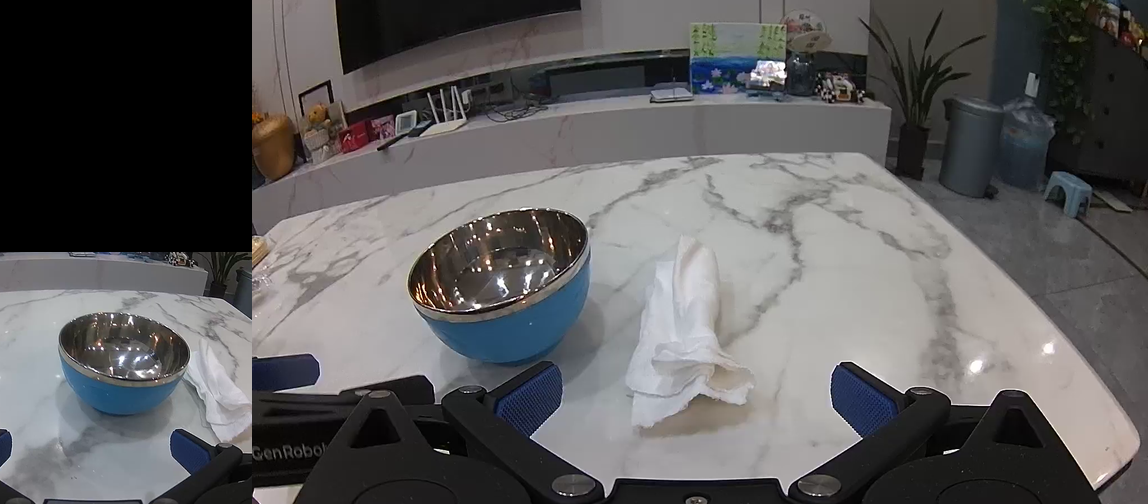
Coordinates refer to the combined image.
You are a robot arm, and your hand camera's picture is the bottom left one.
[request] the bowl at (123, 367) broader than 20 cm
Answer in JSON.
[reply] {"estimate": false}
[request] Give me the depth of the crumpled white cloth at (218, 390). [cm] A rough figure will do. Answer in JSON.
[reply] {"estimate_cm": 28}
